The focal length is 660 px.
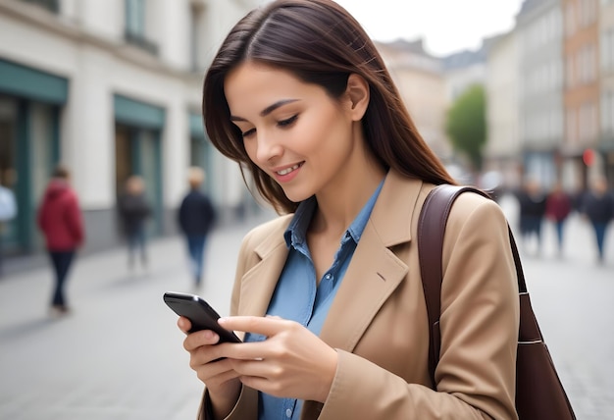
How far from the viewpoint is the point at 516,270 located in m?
1.46

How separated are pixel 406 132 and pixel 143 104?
18.3m

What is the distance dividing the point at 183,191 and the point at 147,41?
5.09 metres

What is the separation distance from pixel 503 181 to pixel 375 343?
58442 mm

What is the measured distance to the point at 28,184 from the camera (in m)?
13.3

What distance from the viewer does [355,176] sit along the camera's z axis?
171 centimetres

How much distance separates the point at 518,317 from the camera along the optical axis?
4.49ft

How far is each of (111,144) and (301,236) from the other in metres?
15.5

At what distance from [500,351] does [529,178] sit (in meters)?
15.9

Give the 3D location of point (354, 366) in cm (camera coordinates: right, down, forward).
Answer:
(9, 31, 130)

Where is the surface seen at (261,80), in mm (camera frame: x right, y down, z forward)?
(-104, -293, 1498)

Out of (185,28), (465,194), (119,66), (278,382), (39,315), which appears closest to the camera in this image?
(278,382)

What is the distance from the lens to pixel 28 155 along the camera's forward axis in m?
13.4

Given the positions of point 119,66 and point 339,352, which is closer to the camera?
point 339,352

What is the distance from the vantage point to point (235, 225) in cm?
2664

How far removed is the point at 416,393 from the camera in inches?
51.4

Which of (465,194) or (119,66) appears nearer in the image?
(465,194)

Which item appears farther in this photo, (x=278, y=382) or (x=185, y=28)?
(x=185, y=28)

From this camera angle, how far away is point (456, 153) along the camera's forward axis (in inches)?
3145

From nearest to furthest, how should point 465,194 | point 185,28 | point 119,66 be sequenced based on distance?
point 465,194 < point 119,66 < point 185,28

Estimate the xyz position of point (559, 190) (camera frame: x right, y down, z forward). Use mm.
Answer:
(6253, -474, 16328)

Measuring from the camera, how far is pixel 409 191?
1613 mm

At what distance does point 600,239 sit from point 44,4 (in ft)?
41.5
